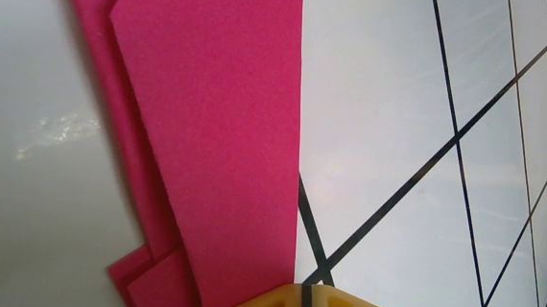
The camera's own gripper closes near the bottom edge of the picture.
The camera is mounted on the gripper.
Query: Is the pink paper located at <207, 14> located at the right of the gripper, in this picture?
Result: No.
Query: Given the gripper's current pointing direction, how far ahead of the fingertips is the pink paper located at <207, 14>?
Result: About 10 mm, forward only.
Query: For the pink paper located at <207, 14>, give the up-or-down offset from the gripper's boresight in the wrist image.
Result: Just 66 mm up.
